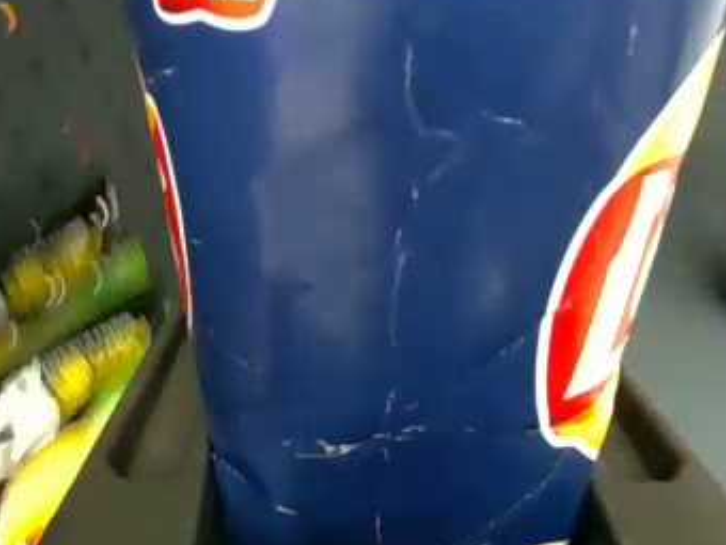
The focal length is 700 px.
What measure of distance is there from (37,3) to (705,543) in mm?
394

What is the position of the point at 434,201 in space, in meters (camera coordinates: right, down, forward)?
(0.005, -0.005, 0.055)

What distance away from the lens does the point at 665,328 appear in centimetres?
44.5

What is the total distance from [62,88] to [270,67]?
0.38 metres

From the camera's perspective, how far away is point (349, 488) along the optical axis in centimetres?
6.6

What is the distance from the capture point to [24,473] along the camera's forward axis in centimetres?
29.2

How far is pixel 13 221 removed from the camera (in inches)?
15.37

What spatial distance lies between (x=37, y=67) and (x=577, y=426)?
383 millimetres

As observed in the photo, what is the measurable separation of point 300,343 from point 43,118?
0.38m

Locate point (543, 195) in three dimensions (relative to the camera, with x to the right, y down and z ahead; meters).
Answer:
(0.014, -0.006, 0.055)

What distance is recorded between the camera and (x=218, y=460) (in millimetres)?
70

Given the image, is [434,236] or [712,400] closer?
[434,236]

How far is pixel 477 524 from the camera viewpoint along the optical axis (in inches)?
2.71

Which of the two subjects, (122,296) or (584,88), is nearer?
(584,88)

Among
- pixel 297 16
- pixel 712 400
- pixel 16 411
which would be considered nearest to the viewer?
pixel 297 16

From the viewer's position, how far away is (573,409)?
0.07 metres

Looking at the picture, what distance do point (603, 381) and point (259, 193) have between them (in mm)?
36

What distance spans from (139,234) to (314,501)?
0.40m

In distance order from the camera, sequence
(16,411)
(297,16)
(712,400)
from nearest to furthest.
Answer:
1. (297,16)
2. (16,411)
3. (712,400)

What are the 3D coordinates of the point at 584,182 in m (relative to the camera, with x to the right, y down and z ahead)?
(0.017, -0.007, 0.055)

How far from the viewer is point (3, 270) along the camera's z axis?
0.38 metres

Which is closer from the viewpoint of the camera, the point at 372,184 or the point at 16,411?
the point at 372,184

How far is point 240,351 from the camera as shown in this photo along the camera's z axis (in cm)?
6.3
